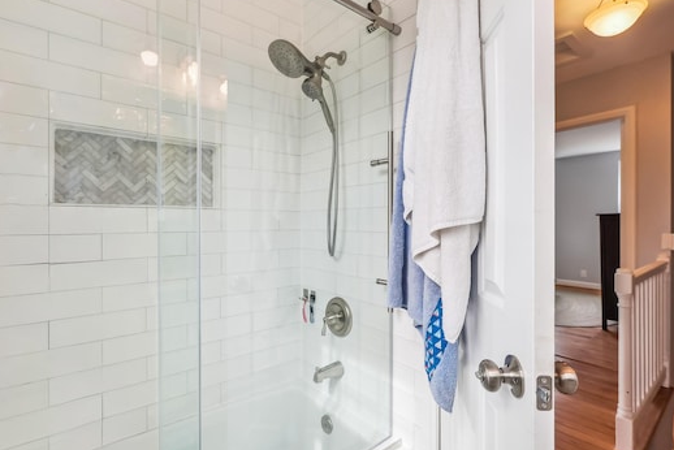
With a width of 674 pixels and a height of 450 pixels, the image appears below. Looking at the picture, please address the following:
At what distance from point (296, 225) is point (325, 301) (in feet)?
1.29

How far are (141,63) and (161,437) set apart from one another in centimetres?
143

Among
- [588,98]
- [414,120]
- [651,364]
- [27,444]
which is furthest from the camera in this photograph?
[588,98]

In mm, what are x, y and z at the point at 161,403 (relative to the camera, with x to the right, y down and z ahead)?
(-558, 569, 1115)

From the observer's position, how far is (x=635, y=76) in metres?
2.84

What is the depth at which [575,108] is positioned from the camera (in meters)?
3.17

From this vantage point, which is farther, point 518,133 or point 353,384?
point 353,384

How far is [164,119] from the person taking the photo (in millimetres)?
1135

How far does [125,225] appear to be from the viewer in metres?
1.47

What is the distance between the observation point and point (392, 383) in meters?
1.51

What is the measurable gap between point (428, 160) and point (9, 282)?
150 centimetres

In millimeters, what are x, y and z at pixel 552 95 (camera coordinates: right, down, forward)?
(373, -225, 614)

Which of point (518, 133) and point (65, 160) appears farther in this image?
point (65, 160)

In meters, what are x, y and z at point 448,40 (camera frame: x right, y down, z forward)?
(0.28, -0.46, 0.88)

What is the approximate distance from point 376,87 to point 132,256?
4.20 ft

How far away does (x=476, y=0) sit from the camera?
2.87ft

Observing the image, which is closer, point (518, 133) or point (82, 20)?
point (518, 133)

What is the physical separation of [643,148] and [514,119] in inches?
119

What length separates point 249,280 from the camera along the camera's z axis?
5.36ft

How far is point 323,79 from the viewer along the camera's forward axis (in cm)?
162

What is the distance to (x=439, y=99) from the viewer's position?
87 cm

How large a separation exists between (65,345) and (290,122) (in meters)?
1.31

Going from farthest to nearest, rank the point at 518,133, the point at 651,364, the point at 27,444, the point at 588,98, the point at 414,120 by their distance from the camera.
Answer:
the point at 588,98
the point at 651,364
the point at 27,444
the point at 414,120
the point at 518,133
